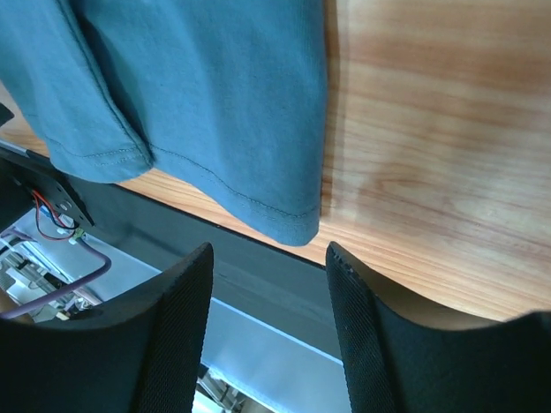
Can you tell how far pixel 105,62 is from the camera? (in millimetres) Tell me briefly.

The distance between the lens and pixel 105,62 is 141 mm.

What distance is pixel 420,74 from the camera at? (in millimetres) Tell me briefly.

Seen from the camera, pixel 420,74 lies at a depth of 96 mm.

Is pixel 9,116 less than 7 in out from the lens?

nope

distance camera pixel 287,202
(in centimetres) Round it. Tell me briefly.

From the viewpoint of this photo, pixel 287,202 is 15 cm away.

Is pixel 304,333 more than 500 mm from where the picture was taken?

nope

